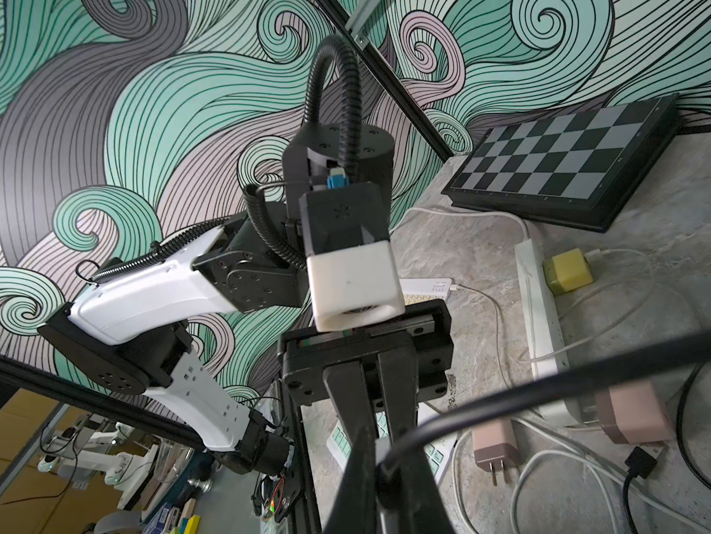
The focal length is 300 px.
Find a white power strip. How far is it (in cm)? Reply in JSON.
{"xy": [535, 306], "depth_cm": 35.2}
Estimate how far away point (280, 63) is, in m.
0.71
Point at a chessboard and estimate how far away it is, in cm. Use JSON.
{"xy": [560, 170], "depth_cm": 45.3}
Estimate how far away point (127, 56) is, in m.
0.61
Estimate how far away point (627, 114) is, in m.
0.42
